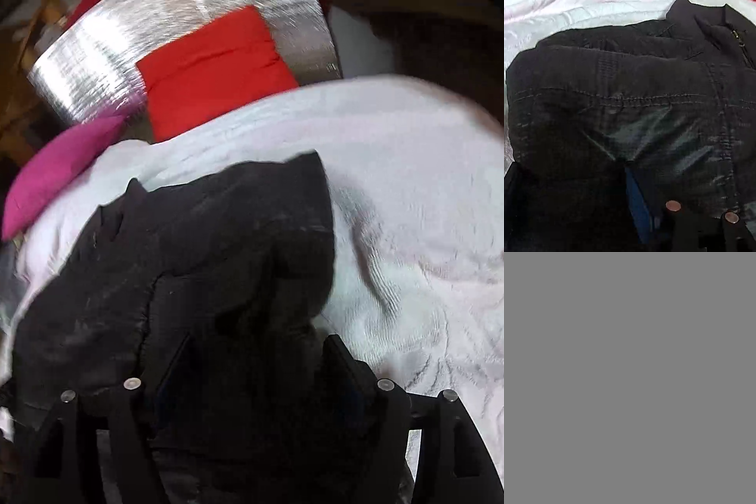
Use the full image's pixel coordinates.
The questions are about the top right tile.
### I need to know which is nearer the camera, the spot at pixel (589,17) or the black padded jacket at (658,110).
black padded jacket at (658,110)

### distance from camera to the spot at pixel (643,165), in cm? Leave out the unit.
11.8

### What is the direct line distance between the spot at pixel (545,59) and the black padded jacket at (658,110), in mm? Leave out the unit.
92

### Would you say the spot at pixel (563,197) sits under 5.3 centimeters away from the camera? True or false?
false

